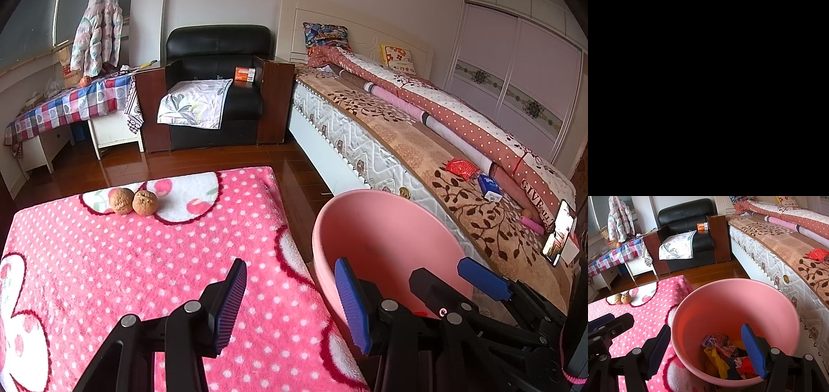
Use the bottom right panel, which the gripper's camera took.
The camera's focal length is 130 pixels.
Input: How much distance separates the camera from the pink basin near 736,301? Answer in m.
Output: 0.303
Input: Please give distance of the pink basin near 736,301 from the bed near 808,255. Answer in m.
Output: 0.341
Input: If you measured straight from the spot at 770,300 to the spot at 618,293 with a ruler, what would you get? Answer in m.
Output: 1.822
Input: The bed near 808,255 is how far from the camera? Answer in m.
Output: 0.343
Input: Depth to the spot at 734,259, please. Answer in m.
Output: 1.452
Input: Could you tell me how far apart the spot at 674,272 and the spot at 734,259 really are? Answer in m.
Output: 0.731
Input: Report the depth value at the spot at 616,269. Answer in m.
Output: 1.759
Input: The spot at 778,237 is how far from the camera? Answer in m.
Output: 0.538
